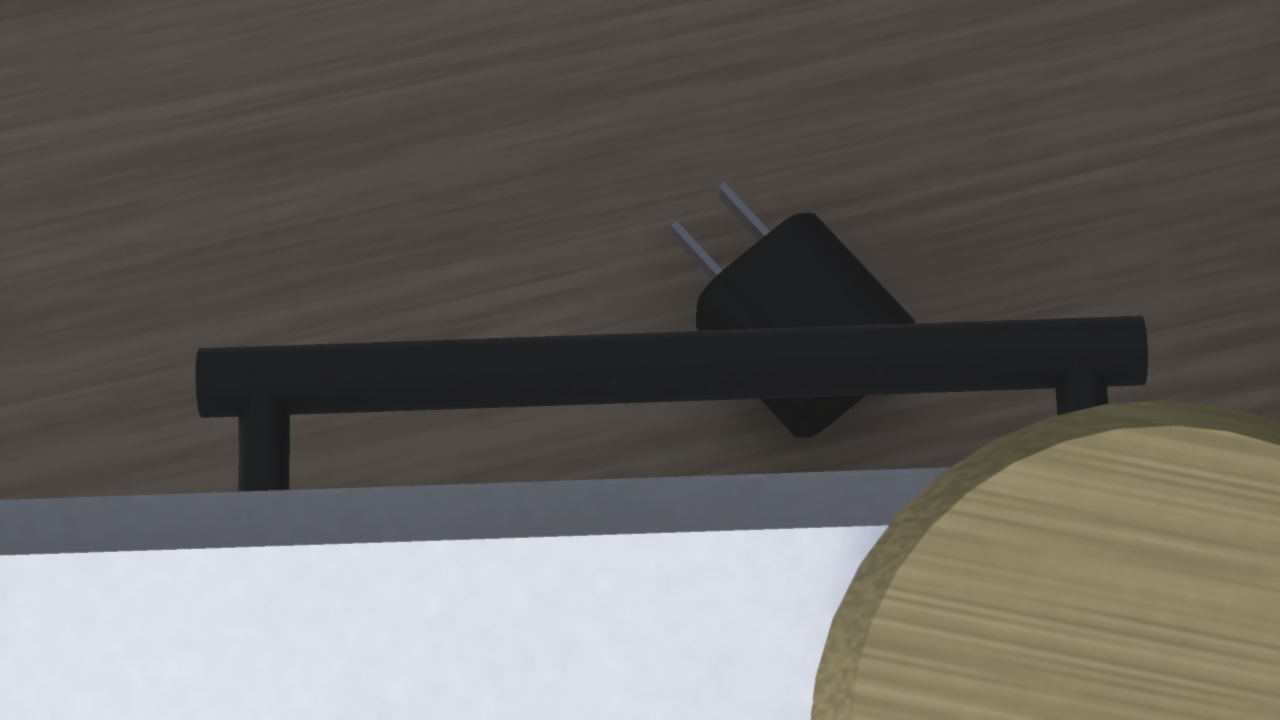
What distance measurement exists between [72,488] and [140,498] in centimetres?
20.9

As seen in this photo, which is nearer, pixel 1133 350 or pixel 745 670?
pixel 745 670

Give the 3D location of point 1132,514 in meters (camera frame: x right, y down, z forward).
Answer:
(0.051, 0.016, 0.347)

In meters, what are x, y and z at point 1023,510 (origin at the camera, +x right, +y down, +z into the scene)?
(0.039, 0.015, 0.347)

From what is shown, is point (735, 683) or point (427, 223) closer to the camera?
point (735, 683)

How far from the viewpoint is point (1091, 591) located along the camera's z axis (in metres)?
0.344

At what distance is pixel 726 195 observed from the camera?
68.3cm

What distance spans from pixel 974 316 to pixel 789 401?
50 mm

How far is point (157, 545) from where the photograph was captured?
1.560 ft

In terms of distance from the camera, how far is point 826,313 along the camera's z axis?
2.177 ft

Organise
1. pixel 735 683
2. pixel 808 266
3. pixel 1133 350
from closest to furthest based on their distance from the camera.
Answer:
1. pixel 735 683
2. pixel 1133 350
3. pixel 808 266

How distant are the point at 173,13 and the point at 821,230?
149mm

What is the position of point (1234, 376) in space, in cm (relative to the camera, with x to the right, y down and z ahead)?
(12.0, 0.3, 68.5)

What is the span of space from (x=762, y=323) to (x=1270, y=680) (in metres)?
0.327

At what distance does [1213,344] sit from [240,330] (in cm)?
19.9

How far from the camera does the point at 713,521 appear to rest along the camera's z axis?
47.5 cm

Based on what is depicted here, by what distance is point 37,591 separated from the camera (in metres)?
0.461

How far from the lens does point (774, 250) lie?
2.192 ft

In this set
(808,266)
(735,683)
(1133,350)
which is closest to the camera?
(735,683)

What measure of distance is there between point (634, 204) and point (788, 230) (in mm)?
43

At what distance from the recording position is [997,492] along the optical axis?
34.8cm

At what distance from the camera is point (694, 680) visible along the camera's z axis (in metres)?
0.455
